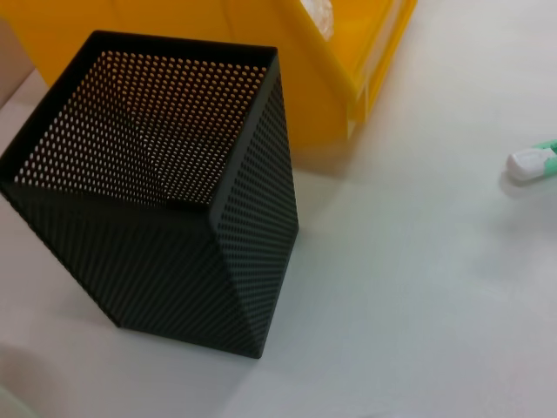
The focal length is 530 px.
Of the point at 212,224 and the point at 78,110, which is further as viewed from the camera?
the point at 78,110

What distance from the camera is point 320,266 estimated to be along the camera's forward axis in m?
0.250

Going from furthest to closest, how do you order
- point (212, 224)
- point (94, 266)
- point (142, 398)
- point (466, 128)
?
point (466, 128), point (142, 398), point (94, 266), point (212, 224)

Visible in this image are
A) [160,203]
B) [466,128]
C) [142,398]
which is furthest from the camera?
[466,128]

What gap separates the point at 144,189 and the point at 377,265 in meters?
0.113

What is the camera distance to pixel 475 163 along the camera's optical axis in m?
0.276

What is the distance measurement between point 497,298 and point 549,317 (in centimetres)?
2.1

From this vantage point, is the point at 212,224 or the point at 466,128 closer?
the point at 212,224

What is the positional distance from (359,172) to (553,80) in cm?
12.8

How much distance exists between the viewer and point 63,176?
18.7cm

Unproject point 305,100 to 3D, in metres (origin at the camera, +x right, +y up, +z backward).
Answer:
(0.016, 0.052, -0.247)

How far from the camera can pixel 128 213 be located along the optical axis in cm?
15.0

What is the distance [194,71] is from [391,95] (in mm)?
155

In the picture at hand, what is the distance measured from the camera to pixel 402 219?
0.855ft

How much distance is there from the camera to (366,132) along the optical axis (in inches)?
11.72

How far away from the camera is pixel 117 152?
0.216 meters

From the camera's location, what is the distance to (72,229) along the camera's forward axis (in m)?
0.167

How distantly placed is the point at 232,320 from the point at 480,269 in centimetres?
11.7

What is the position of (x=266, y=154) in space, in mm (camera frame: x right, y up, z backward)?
(-2, 20, -184)

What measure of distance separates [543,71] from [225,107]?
20.8cm

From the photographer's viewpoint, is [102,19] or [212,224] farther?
[102,19]

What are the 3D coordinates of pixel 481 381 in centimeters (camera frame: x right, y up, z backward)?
(8.3, -6.8, -21.2)

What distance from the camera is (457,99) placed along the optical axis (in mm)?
305
